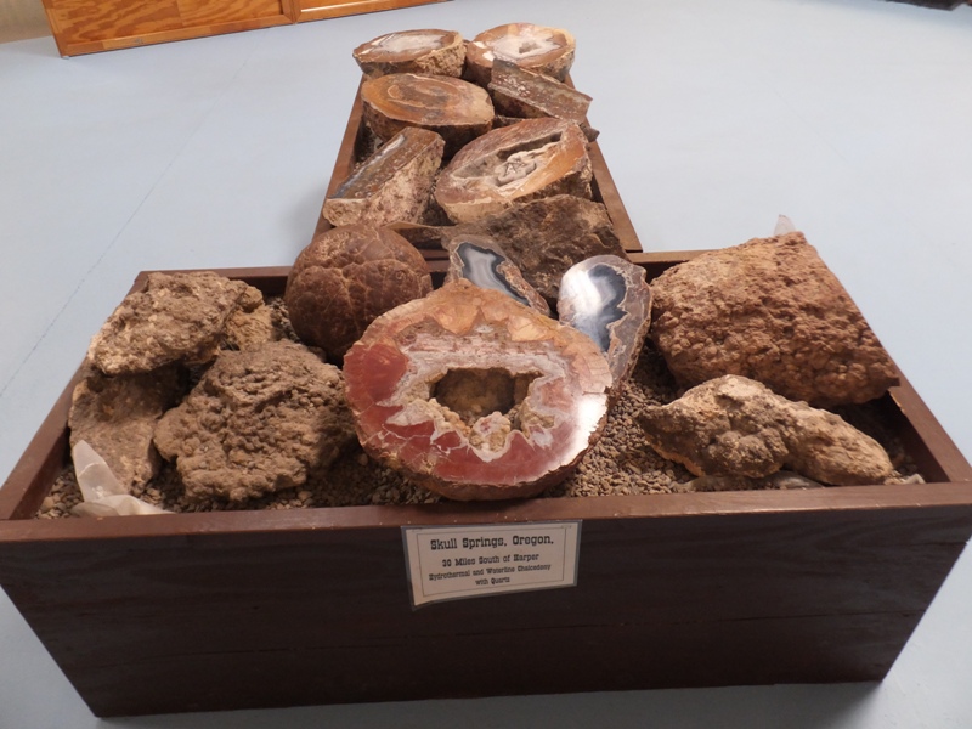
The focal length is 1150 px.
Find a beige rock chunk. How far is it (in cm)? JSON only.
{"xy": [759, 435], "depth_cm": 90.5}
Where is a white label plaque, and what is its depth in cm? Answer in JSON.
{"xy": [490, 559], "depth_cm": 84.6}
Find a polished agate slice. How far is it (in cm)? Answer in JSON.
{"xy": [475, 394], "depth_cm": 90.4}
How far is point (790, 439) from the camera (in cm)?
90.0
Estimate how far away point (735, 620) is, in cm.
91.0
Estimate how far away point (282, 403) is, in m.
0.938
